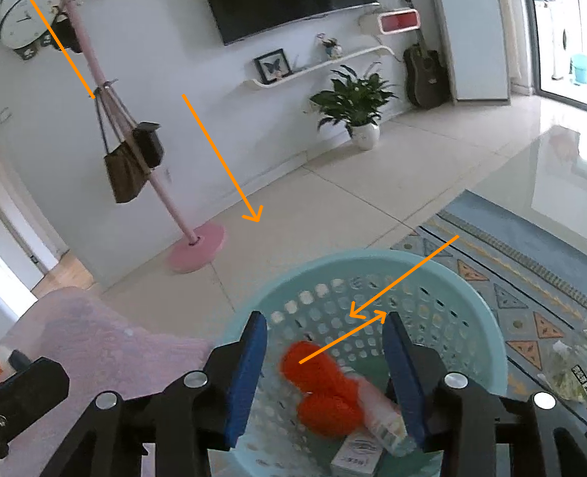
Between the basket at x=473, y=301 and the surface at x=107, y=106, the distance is 1.51 m.
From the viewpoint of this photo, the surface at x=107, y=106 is 1.14 m away.
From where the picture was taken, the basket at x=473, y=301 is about 0.24 m away.
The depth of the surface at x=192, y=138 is 1.61 m.
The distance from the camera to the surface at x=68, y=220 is 1.46 m.
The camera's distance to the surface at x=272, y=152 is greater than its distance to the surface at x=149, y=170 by 0.51 m.
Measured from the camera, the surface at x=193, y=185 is 1.74 m away.
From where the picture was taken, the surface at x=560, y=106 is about 1.64 m away.
